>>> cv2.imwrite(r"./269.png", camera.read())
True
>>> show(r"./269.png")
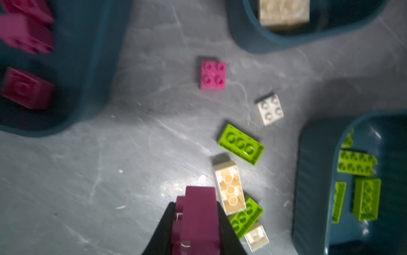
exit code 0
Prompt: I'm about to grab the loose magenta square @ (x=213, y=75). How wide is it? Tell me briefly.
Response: The width of the loose magenta square @ (x=213, y=75) is 33 millimetres.

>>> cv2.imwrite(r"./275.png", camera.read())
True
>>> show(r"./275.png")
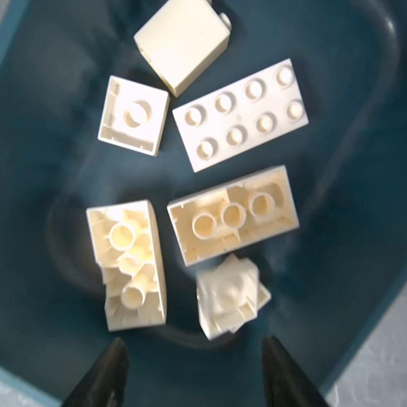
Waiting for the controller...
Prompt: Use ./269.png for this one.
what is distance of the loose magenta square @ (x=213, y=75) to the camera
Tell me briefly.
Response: In camera coordinates, the loose magenta square @ (x=213, y=75) has a depth of 183 millimetres.

